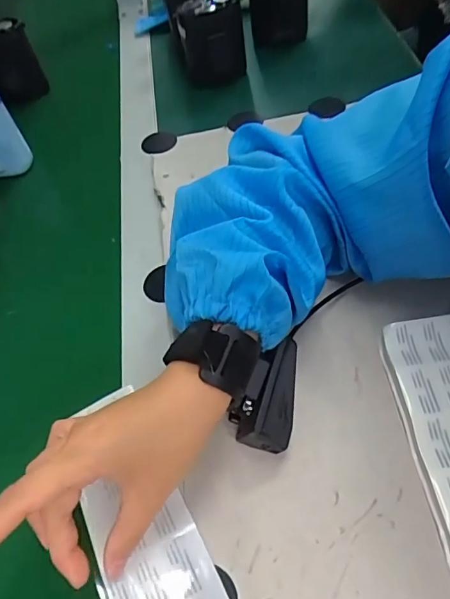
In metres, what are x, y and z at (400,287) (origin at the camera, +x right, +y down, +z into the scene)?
(0.129, -0.008, 0.348)

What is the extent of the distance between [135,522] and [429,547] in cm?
15.8

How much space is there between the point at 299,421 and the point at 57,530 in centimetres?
15.1

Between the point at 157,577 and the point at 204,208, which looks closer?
the point at 157,577

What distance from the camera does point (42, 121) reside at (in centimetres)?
57.1

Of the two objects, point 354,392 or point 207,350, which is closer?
point 207,350

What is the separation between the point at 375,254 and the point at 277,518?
0.175m

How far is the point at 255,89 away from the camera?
0.598 meters

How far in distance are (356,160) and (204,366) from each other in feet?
0.521

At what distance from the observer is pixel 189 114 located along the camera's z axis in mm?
576

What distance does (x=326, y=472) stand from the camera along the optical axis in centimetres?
28.5

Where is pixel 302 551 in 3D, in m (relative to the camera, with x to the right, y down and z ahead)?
(0.043, 0.141, 0.263)

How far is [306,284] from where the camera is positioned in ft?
0.985

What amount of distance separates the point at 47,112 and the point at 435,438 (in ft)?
1.842

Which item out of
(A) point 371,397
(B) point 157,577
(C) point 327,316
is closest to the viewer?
(B) point 157,577

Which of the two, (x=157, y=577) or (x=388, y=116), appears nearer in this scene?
(x=157, y=577)

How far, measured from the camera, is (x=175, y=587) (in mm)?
245

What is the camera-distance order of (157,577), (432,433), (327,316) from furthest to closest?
(327,316)
(432,433)
(157,577)

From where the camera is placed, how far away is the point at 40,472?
21.9cm

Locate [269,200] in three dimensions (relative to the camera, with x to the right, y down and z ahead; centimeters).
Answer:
(3.0, -6.6, 31.4)

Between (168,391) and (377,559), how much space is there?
0.482 ft

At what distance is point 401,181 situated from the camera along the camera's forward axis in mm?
269

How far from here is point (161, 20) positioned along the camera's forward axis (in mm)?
676
